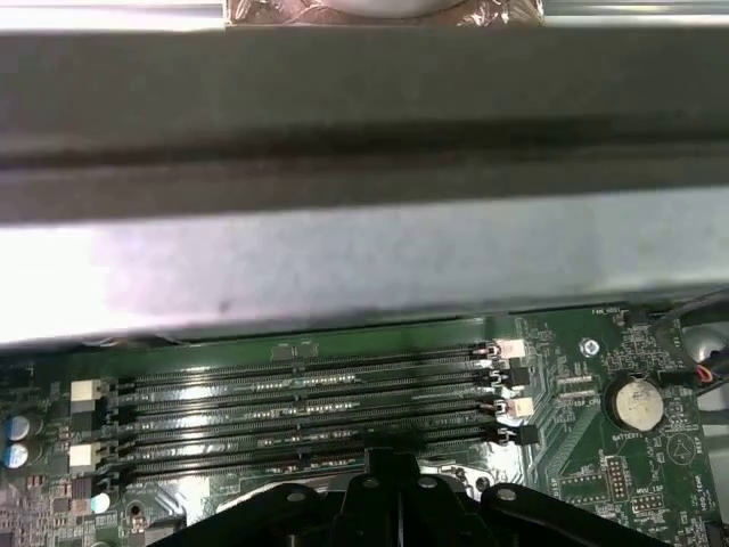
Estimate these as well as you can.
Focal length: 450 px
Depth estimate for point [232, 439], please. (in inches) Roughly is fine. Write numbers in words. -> Seven inches
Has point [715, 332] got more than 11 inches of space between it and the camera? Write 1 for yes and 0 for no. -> 0
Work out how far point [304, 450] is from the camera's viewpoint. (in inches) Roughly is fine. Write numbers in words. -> Seven inches
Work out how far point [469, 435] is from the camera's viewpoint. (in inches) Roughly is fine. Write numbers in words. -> Seven inches
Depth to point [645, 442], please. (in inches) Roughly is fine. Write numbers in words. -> Seven inches
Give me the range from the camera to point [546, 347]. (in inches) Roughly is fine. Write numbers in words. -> Seven inches
